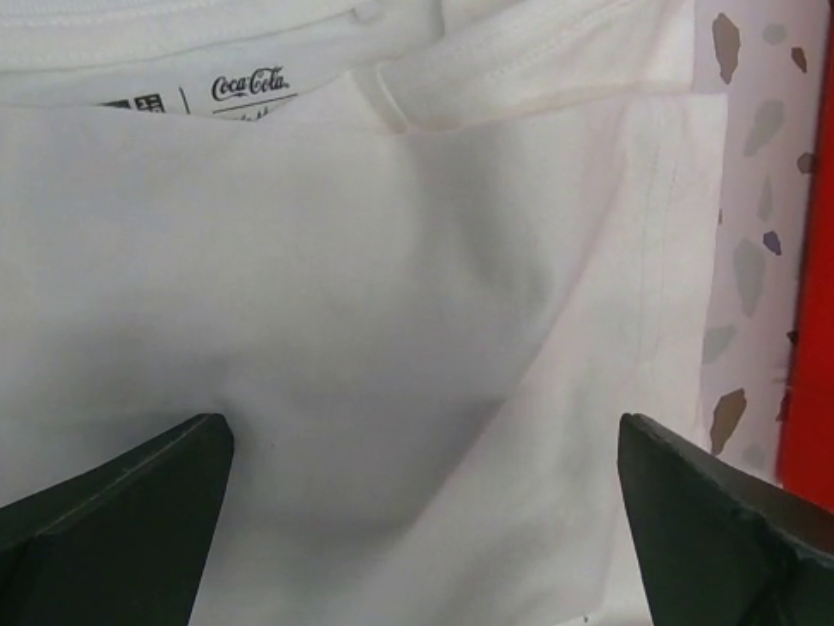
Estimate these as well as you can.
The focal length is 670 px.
Operator: The white t-shirt at <421, 276>: which way does the logo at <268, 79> have to move to get there, right or left?
Robot: Right.
Operator: I need the image direction: is the logo up or down from the white t-shirt at <421, 276> in this shot?
Robot: Up.
